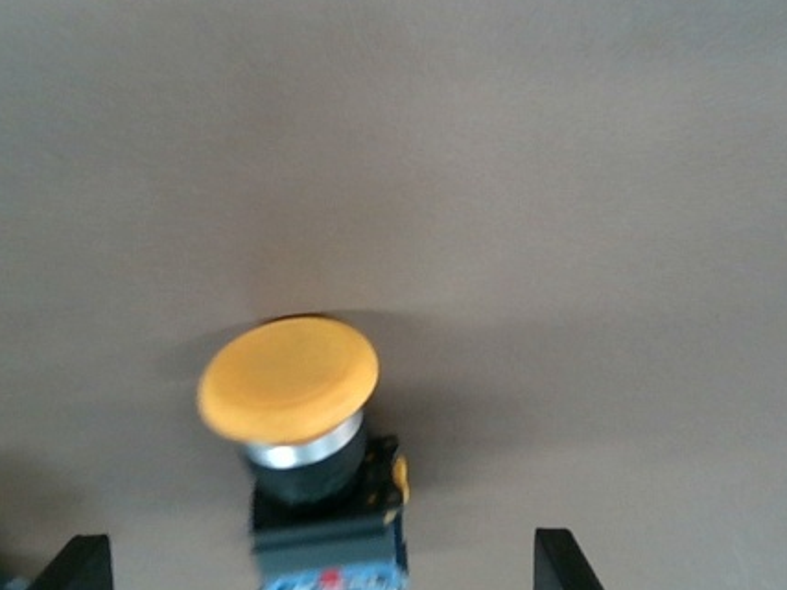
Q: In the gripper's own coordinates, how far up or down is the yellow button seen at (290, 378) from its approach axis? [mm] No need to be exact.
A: up 41 mm
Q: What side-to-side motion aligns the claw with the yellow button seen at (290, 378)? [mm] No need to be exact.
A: left 7 mm
